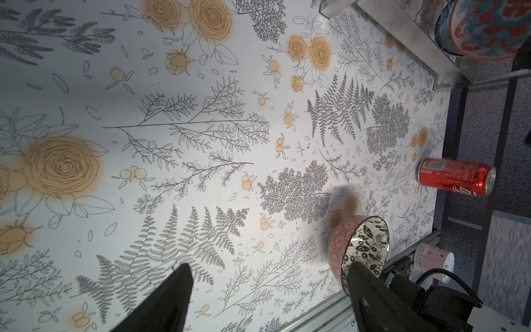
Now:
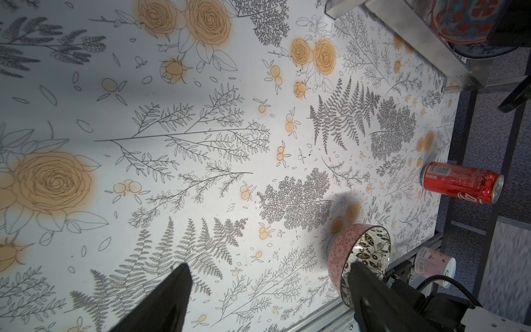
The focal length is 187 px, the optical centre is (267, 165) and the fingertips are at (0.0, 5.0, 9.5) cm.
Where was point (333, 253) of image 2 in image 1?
[333, 244]
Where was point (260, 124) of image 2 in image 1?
[260, 116]
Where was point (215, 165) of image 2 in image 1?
[217, 154]
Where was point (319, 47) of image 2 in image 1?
[315, 44]
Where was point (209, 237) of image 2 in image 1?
[211, 226]
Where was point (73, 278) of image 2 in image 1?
[79, 262]
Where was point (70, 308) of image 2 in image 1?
[75, 293]
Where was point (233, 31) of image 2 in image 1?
[234, 27]
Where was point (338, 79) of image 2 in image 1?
[333, 75]
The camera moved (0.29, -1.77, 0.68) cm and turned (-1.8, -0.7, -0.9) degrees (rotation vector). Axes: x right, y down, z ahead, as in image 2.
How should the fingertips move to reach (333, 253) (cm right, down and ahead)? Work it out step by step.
Match in image 1: (333, 244)
Lens distortion: small
With the camera's turn undone = (333, 244) rotated by (1.8, 0.7, 0.9) degrees = (334, 239)
Shift in y = 239 - 253 = -14 px
Pixels from centre = 239 - 165 = 74 px
Depth = (focal length · move down - pixels from centre · move ahead) / shift = (187 · (-1.77) - 74 · 0.68) / (-14) = (-330.99 - 50.32) / (-14) = -381.31 / (-14) = 27.2 cm
Right of the camera ≈ 9.6 cm
Down from the camera ≈ 12.1 cm
From the fingertips = (right, down, depth) - fingertips = (9.6, 12.1, 27.2) - (0.0, 5.0, 9.5) = (9.6, 7.1, 17.7) cm
Between the fingers? no
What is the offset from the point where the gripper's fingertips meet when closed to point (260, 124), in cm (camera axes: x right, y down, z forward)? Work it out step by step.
Match in image 1: (260, 116)
Lens distortion: small
With the camera's turn undone = (260, 116) rotated by (1.8, 0.7, 0.9) degrees = (263, 110)
Shift in y = 110 - 124 = -14 px
Pixels from centre = 110 - 165 = -55 px
Depth = (focal length · move down - pixels from centre · move ahead) / shift = (187 · (-1.77) - (-55) · 0.68) / (-14) = (-330.99 - (-37.4)) / (-14) = -293.59 / (-14) = 21.0 cm
Right of the camera ≈ -0.8 cm
Down from the camera ≈ -4.3 cm
From the fingertips = (right, down, depth) - fingertips = (-0.8, -4.3, 21.0) - (0.0, 5.0, 9.5) = (-0.8, -9.3, 11.5) cm
Between the fingers? no
